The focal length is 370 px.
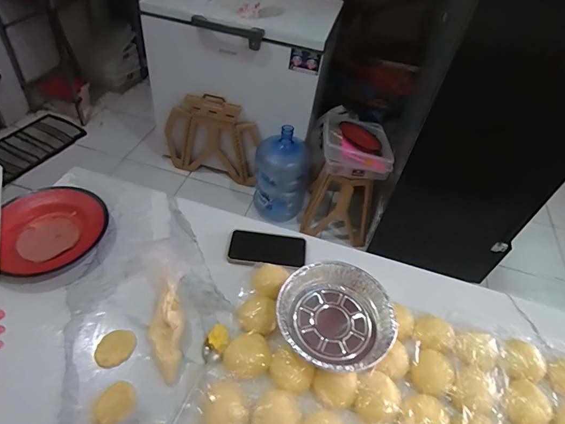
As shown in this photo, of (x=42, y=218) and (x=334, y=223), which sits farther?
(x=334, y=223)

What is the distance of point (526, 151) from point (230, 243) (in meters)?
1.28

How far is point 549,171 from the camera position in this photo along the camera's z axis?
4.723 feet

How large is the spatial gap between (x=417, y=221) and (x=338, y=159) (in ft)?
1.44

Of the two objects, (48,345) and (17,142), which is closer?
(48,345)

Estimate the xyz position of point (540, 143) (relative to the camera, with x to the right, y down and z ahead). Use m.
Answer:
(0.960, -0.256, 1.403)

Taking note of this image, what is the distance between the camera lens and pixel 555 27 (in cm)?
117.0

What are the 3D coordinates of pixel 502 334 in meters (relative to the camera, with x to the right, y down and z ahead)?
(0.363, 0.203, 0.618)

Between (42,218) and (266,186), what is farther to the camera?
(266,186)

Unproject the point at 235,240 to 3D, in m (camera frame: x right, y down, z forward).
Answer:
(-0.094, 0.057, 0.724)

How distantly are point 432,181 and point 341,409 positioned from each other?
3.889ft

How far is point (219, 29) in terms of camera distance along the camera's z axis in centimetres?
158.9

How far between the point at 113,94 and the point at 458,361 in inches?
101.16

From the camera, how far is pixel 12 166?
2096mm

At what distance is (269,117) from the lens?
1764 millimetres

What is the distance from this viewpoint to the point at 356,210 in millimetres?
1778

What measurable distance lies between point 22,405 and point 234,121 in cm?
149.8

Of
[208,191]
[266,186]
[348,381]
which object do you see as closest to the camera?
[348,381]

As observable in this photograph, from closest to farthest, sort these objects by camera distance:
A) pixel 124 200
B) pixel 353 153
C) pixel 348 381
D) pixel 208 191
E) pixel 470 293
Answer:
pixel 348 381 < pixel 470 293 < pixel 124 200 < pixel 353 153 < pixel 208 191

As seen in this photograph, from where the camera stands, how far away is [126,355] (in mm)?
550

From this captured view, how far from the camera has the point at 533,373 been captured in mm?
578

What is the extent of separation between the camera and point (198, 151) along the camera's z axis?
78.71 inches

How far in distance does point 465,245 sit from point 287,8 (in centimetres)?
130.1
